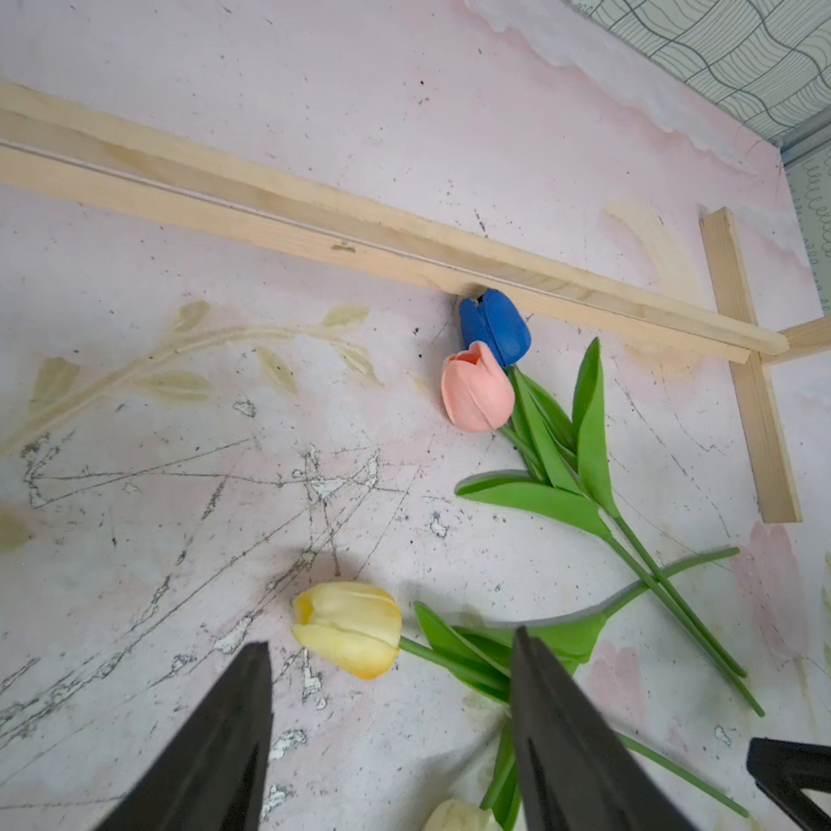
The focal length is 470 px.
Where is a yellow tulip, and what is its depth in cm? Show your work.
Location: (349, 618)
Endpoints: (299, 595), (398, 648)
Span in the image = sqrt((398 - 299)^2 + (648 - 595)^2) = 112 px
Real span ≈ 4.4 cm
Distance from the camera = focal length * real span / span in the image = 470 * 4.4 / 112 = 18.5 cm
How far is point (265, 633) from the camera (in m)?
0.191
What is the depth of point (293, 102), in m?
0.259
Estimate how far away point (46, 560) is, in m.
0.164
